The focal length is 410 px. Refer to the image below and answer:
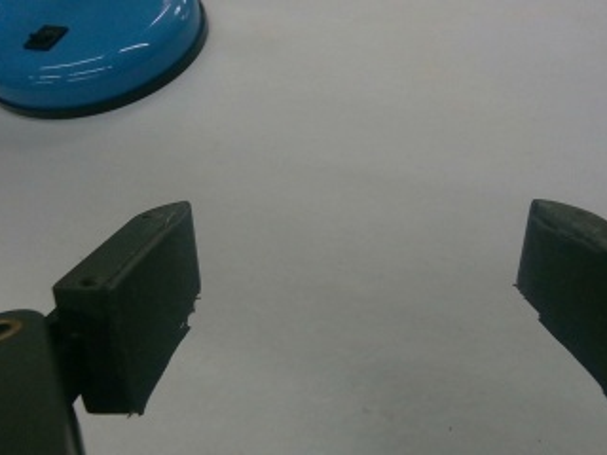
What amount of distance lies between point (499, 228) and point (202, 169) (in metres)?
0.143

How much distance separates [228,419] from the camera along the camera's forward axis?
0.470 feet

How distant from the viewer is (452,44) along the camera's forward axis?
244mm

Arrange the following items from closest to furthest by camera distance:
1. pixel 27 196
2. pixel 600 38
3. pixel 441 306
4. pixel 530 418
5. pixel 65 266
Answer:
pixel 530 418, pixel 441 306, pixel 65 266, pixel 27 196, pixel 600 38

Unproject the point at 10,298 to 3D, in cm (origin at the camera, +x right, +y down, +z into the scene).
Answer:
(-12.2, 3.0, 18.0)

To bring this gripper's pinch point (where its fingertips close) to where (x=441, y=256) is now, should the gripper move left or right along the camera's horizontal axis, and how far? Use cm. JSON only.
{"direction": "right", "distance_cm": 4.1}

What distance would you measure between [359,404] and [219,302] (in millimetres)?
67

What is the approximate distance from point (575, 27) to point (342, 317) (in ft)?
0.766

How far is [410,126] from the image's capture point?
21.1 cm

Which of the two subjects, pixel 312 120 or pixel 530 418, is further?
pixel 312 120

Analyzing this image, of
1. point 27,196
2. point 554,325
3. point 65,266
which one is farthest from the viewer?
point 27,196

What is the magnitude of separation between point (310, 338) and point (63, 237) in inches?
4.89

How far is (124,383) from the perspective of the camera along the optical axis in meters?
0.070

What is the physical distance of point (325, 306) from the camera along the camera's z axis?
163 mm

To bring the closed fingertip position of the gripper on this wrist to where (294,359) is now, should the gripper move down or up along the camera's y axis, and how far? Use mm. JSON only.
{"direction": "down", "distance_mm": 42}

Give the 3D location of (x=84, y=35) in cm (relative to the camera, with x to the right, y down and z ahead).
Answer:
(-12.5, -11.0, 24.2)

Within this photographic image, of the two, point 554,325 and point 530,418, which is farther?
point 530,418

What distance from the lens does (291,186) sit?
19.7 cm

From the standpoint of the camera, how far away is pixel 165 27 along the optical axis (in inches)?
9.63

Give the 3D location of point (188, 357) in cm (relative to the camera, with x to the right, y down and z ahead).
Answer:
(-4.3, 4.9, 15.7)

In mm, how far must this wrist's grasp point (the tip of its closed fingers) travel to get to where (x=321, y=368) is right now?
59

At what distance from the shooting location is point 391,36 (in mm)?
254

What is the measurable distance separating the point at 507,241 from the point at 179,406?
14.3 cm

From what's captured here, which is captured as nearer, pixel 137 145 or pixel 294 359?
pixel 294 359

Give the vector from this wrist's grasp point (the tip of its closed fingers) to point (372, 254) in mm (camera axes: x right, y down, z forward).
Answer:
(13, 5, 61)

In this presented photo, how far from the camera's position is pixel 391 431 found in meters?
0.135
